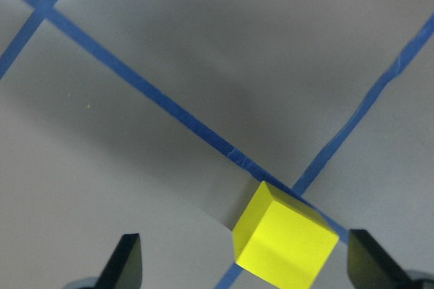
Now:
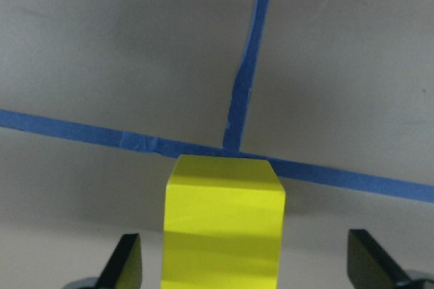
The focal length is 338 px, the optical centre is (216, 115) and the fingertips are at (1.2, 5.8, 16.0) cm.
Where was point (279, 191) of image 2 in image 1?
[335, 235]
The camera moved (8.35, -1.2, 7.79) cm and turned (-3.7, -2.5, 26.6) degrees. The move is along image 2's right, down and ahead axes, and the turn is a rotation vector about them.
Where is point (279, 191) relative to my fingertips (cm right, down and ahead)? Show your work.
Match in image 1: (335, 235)
Lens distortion: small
With the camera's turn undone = (335, 235) rotated by (3.7, 2.5, -26.6) degrees = (386, 145)
Parallax in x = 386 − 279 = 107 px
Pixels from centre = 386 − 216 = 170 px
Depth = (focal length × move right − pixels from centre × move ahead) ÷ parallax = (338 × 8.35 − 170 × 7.79) ÷ 107 = (2822.3 − 1324.3) ÷ 107 = 1498 ÷ 107 = 14.0 cm
Right of the camera = (x − centre x) × depth ÷ focal length = (279 − 216) × 14.0 ÷ 338 = 2.6 cm
Down from the camera = (y − centre y) × depth ÷ focal length = (191 − 115) × 14.0 ÷ 338 = 3.1 cm
From the fingertips = (right, down, depth) − fingertips = (2.6, 3.1, 14.0) − (1.2, 5.8, 16.0) = (1.4, -2.7, -2.0) cm
Is that point where the fingertips would close? no
